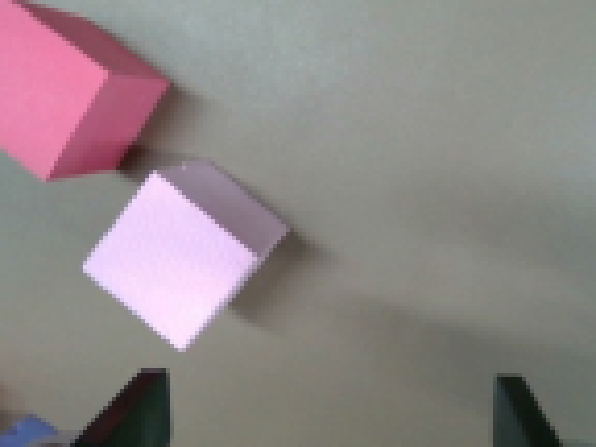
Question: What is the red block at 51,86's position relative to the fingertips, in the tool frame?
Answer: left by 0.131 meters, up by 0.103 meters, forward by 0.089 meters

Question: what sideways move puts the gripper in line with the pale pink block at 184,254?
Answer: left by 0.072 meters

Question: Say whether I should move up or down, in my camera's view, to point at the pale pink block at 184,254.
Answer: up

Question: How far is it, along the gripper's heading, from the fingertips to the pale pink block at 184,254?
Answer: 0.086 meters

